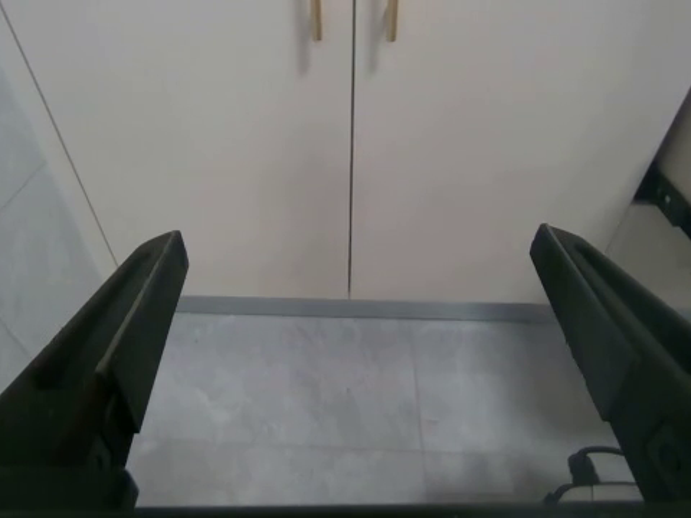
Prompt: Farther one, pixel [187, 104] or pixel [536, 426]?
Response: pixel [536, 426]

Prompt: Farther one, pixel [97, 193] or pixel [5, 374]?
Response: pixel [97, 193]

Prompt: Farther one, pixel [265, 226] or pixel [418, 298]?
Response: pixel [418, 298]

